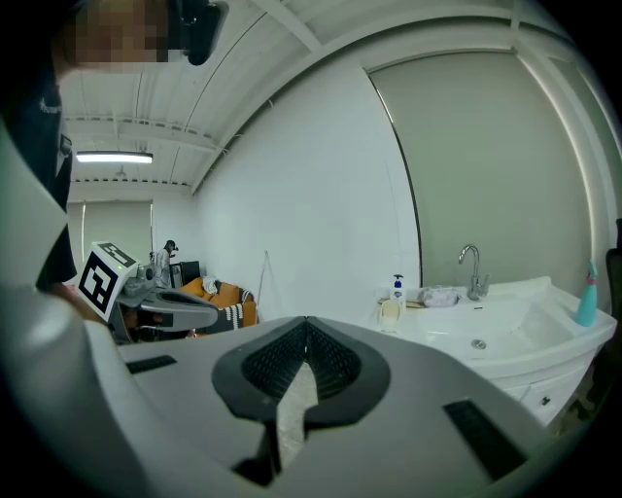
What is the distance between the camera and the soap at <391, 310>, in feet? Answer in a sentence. The soap at <391, 310> sits 1.6 ft from the camera.
